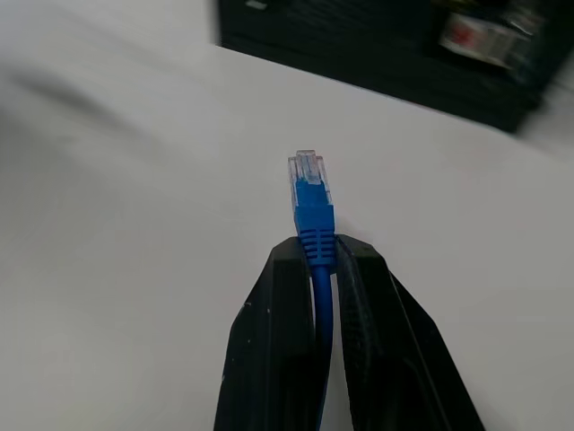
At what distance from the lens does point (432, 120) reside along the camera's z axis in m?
0.199

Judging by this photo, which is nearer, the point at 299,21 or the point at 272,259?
the point at 272,259

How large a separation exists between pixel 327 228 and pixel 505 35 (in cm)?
14.2

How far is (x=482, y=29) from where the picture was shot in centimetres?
16.5

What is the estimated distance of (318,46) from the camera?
20.8 centimetres

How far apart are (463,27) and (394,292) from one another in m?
0.158

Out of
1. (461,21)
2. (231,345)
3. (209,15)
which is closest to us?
(231,345)

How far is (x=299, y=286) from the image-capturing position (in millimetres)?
72

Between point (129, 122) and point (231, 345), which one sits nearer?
point (231, 345)

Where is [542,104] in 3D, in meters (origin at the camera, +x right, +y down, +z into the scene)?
(0.130, -0.056, 0.175)

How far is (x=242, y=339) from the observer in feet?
0.213

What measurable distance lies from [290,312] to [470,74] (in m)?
0.176

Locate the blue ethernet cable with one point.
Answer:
[320, 304]

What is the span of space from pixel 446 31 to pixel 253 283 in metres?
0.155

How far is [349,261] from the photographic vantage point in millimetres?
79

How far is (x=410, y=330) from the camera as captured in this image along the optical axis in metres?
0.064

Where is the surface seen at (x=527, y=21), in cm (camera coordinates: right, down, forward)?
(10.9, -8.6, 15.6)

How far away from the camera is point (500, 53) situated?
169 millimetres
